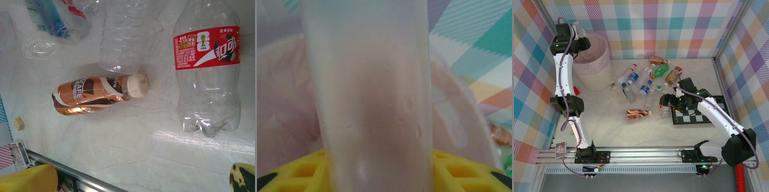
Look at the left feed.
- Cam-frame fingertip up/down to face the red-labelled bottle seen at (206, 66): up
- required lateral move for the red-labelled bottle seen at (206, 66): right
